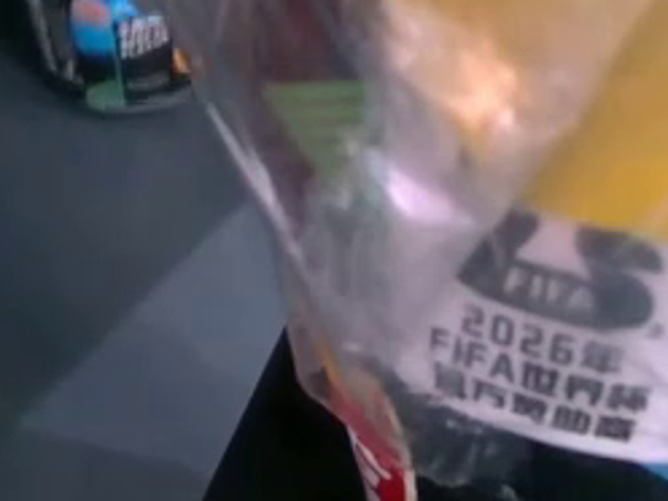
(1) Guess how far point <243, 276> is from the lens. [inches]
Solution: It's 13.1 inches away.
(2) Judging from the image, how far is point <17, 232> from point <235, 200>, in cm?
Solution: About 7.8 centimeters, straight-line.
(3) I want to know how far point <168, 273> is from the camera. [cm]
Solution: Around 32.9 centimeters.
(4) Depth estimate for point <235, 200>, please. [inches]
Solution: About 14.1 inches from the camera.
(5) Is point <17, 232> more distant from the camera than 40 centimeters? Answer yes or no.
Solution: no
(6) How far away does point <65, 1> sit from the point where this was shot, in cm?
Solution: Approximately 32.7 centimeters.
